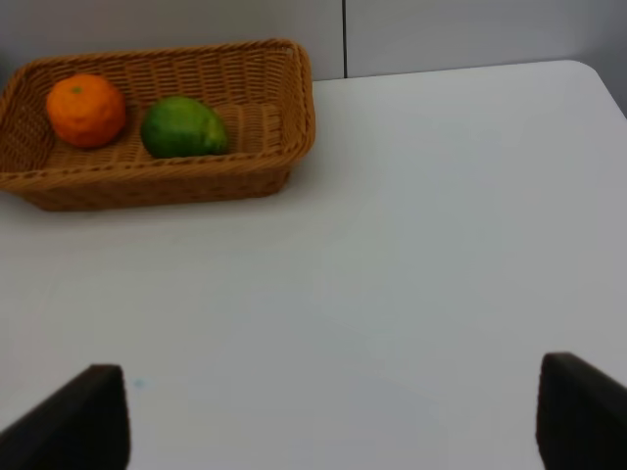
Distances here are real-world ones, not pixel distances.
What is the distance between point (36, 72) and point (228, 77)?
197 mm

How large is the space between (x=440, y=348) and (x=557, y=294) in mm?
109

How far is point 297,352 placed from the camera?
17.61 inches

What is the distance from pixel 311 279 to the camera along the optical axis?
0.495 m

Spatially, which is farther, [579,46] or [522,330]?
[579,46]

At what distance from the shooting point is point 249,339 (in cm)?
45.8

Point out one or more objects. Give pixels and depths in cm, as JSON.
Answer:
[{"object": "tan basket", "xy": [293, 117], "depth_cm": 59.2}]

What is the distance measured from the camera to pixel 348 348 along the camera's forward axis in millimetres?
448

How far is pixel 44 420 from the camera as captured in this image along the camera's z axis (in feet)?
0.307

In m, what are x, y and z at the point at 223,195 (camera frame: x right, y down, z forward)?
(-0.086, -0.038, 0.559)

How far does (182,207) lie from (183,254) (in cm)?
6.2

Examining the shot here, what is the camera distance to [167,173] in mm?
503

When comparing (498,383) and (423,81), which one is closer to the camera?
(498,383)

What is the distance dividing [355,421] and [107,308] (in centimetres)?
22.0

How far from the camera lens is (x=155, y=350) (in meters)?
0.455

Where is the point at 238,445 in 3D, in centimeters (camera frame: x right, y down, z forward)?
(-5.1, 13.9, 40.0)

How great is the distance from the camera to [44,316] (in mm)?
482

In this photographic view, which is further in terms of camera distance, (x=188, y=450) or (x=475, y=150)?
(x=475, y=150)
